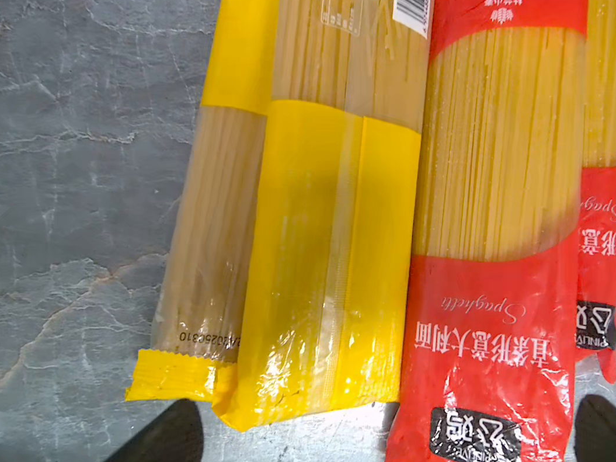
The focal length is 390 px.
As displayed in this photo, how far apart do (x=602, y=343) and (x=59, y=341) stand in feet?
0.869

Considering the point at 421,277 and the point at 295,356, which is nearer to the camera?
the point at 295,356

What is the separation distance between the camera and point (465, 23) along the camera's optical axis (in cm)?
18.7

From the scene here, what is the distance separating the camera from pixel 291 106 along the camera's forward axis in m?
0.169

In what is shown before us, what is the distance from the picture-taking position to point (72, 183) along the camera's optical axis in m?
0.227

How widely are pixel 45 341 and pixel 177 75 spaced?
0.460 ft

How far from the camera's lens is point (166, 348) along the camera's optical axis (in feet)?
0.621

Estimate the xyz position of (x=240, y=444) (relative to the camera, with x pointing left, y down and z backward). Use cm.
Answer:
(3.1, 10.1, -21.7)

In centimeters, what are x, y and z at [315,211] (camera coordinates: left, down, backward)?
(-0.5, -0.8, -16.9)

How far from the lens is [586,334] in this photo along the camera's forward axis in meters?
0.170

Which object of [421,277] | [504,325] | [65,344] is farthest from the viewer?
[65,344]

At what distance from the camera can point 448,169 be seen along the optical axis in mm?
185

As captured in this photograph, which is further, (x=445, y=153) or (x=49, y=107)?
(x=49, y=107)

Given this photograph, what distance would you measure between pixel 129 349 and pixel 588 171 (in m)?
0.247

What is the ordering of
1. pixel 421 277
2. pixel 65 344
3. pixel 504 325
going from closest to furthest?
pixel 504 325, pixel 421 277, pixel 65 344

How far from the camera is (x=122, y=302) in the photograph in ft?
0.734

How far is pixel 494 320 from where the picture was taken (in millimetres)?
170

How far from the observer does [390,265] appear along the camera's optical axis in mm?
183

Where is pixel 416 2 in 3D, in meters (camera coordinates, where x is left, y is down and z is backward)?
(-0.055, -0.108, -0.184)

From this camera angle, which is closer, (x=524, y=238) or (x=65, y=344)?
(x=524, y=238)

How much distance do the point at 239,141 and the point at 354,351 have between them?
0.104 m

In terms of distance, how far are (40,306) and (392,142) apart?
0.188 metres

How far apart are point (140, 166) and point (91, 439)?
0.127m
